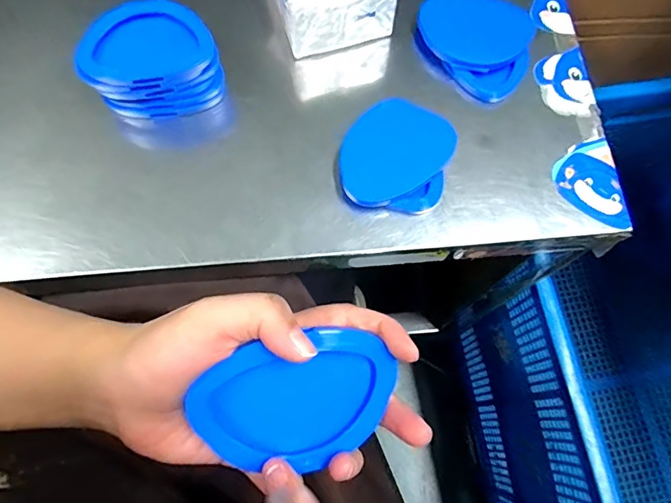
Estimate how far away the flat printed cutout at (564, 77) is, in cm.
42.5
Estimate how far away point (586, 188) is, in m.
0.393
